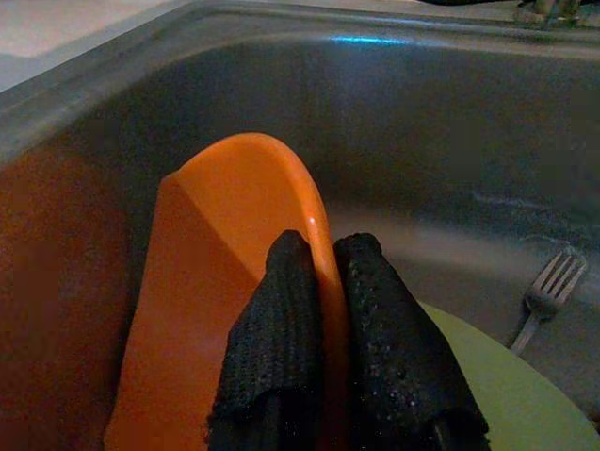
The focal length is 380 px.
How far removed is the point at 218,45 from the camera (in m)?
0.24

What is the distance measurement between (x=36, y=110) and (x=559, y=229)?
1.187 ft

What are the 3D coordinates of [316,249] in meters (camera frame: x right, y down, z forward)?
(0.004, 0.005, 0.082)

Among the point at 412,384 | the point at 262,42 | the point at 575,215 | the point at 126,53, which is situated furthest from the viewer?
the point at 575,215

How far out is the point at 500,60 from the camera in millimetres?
242

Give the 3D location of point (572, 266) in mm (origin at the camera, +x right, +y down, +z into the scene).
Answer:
(223, 34, 308)

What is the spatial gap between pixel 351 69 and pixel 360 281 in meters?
0.23

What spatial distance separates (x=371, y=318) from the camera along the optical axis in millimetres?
66

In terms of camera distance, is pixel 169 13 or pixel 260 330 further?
pixel 169 13

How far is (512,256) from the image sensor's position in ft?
1.05

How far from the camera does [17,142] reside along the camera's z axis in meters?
0.15

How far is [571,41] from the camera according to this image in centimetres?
23.9

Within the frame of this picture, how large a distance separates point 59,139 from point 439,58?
0.23 m

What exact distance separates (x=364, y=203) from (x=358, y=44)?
129 mm

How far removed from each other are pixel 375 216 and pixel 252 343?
28.2 centimetres

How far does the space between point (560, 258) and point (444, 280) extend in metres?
0.10

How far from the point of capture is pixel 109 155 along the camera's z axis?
18.9 cm

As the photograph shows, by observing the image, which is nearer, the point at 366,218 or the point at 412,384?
the point at 412,384

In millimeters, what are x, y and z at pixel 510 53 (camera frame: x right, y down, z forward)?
(135, -110, 239)

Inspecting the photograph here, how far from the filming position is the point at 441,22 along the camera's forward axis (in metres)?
0.26

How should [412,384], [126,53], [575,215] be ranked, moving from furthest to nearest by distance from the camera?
1. [575,215]
2. [126,53]
3. [412,384]

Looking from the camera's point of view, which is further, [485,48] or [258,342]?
[485,48]

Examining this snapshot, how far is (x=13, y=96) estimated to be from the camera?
17.1 cm
